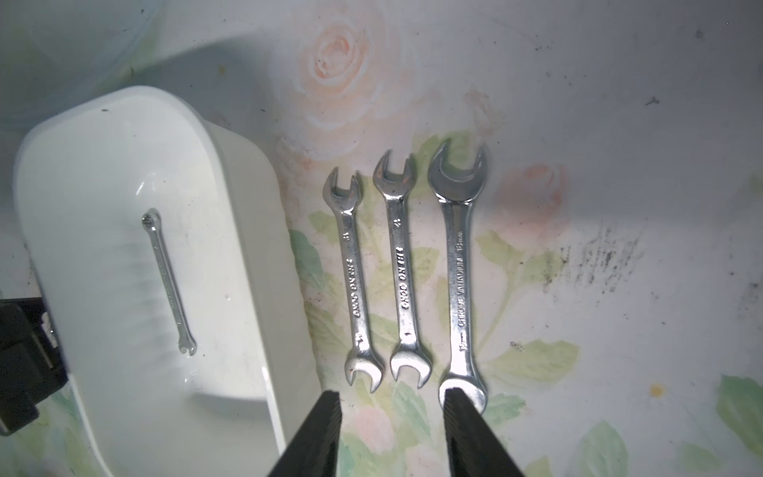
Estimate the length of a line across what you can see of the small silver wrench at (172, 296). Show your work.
Physical span ≈ 12.6 cm
Endpoints: (148, 211), (189, 355)
Span in pixels = √((189 − 148)² + (355 − 211)²) = 150 px
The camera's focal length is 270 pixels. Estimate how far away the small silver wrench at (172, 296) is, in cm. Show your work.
Depth = focal length × physical span / span in pixels = 270 × 12.6 / 150 = 22.7 cm
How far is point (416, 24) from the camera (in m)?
0.162
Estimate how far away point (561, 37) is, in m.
0.146
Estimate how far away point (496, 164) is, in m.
0.163
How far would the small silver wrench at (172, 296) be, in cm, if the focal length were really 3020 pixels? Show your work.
Depth = focal length × physical span / span in pixels = 3020 × 12.6 / 150 = 253.7 cm
